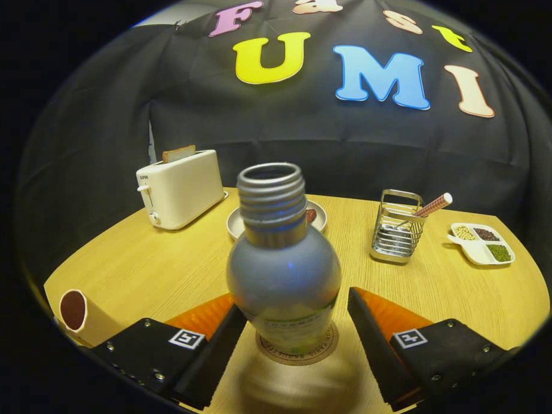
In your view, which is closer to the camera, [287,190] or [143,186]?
[287,190]

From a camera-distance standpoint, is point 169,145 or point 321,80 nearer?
point 321,80

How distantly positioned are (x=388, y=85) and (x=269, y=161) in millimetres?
500

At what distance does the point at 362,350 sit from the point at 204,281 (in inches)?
9.06

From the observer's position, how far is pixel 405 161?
0.485 metres

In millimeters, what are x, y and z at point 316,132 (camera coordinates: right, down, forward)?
(120, -273, 569)

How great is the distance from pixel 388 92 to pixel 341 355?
2.282ft

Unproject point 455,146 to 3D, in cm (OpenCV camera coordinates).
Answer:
(53.8, -23.0, 38.2)

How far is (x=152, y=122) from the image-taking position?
0.817m

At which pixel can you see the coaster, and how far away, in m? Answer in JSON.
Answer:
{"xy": [297, 352], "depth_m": 0.124}

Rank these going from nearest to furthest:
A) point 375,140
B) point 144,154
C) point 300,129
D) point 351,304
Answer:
1. point 351,304
2. point 375,140
3. point 300,129
4. point 144,154

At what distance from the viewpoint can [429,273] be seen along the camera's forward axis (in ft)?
0.664

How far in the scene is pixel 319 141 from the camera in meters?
0.577

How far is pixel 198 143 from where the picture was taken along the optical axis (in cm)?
76.0

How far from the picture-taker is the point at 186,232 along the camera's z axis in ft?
1.350

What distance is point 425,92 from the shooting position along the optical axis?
36.0cm

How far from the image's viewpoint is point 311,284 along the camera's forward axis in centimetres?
7.6

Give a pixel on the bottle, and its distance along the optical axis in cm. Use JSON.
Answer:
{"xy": [283, 264], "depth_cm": 7.6}

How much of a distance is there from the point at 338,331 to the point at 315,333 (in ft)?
0.298

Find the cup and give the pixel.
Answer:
(76, 312)
